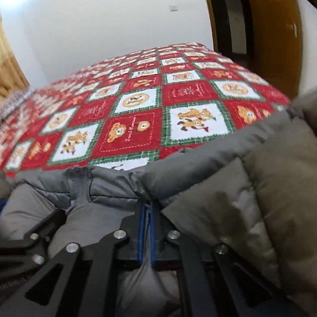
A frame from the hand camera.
How far off is pixel [269, 96] from whoever took this picture? 24.5 centimeters
Find the depth of pixel [38, 82]. 149.3 centimeters
farther from camera: pixel [108, 157] than pixel [262, 65]? Return a boolean. false
Which of pixel [127, 87] and pixel [98, 45] is the camera farther from? pixel [98, 45]
What's the camera depth reading for pixel [228, 100]? 23.4 centimeters
